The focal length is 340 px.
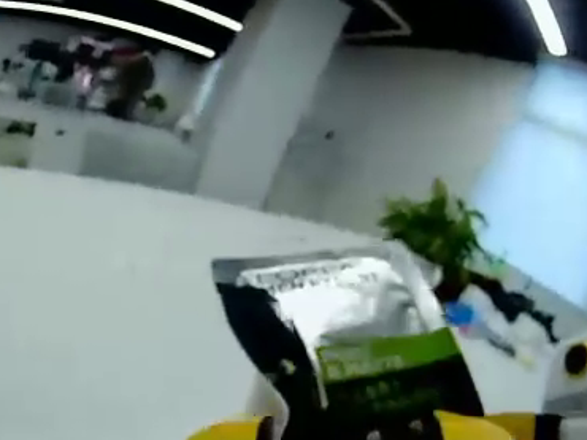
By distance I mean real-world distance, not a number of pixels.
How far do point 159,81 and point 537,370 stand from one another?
5852mm

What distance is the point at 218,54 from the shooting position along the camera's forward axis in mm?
4959

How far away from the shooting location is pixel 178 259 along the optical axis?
2.183 ft

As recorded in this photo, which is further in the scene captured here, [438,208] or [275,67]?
[275,67]

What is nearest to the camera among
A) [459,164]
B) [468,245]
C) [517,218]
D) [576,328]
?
[468,245]

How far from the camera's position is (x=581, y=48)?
5.317 feet

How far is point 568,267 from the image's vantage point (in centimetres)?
160.4

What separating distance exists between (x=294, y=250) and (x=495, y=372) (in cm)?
67.1

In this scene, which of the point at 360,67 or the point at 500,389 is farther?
the point at 360,67

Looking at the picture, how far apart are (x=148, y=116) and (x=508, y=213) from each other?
3.949 metres

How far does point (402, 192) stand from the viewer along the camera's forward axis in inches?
104.09

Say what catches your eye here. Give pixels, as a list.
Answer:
- foil pouch (346,359)

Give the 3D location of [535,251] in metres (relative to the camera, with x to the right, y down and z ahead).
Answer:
(1.580, 0.155, 1.793)

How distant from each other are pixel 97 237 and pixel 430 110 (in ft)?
8.778

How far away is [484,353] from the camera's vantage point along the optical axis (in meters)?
0.745

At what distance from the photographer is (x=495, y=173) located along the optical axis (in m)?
2.092

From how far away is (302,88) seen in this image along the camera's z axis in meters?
2.903

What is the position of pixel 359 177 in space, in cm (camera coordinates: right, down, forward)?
(58.5, -39.4, 298.8)
